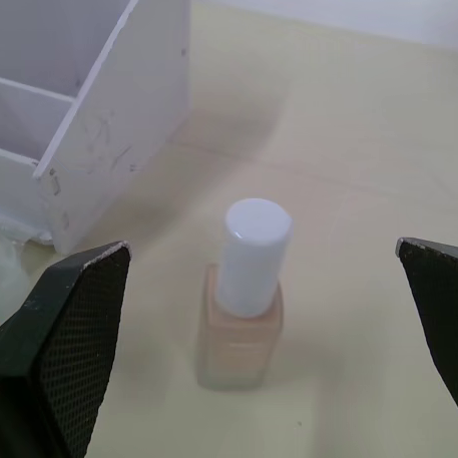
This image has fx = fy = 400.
The z-distance from the camera to the beige bottle is 6 inches.
